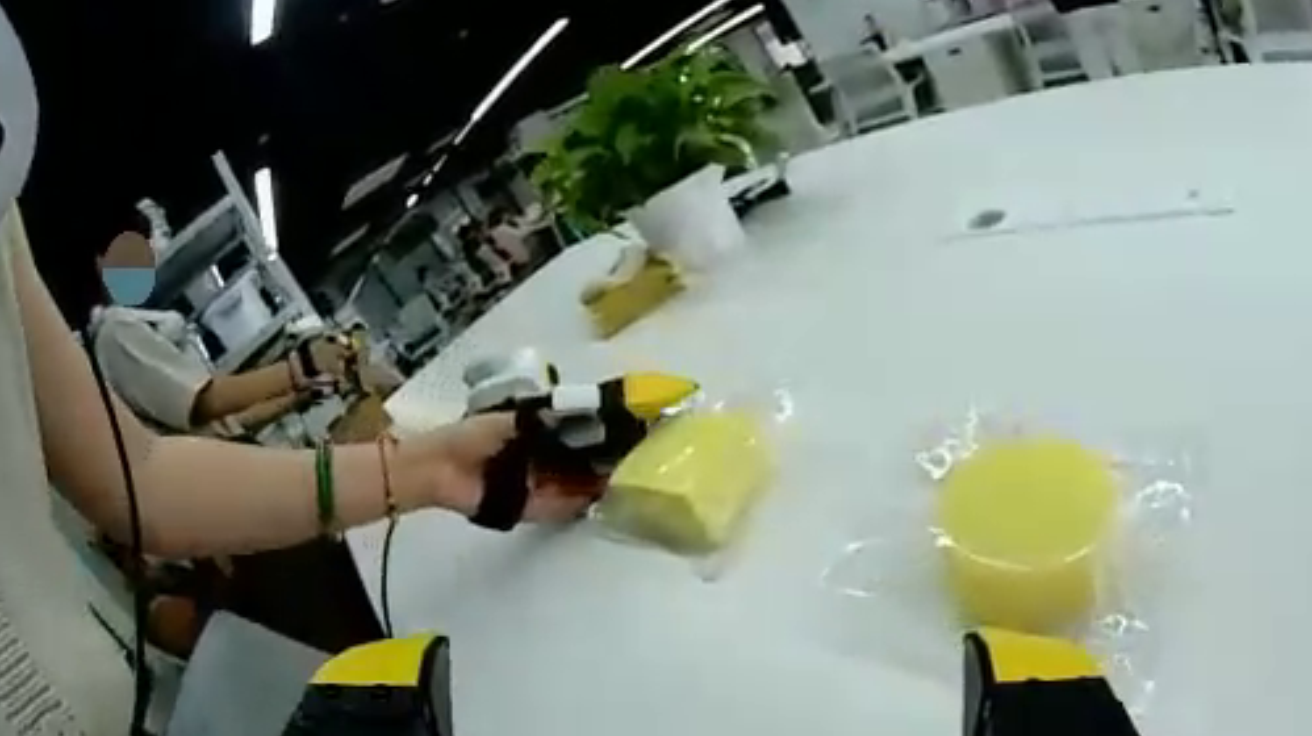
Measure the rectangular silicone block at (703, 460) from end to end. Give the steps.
Real span: about 10.4 cm
Edge pixels: (649, 542), (738, 408)
Span in the image = sqrt((738 - 649)^2 + (542 - 408)^2) = 161 px
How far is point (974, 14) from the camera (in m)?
3.712
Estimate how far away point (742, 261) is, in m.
0.734
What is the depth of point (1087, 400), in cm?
24.5
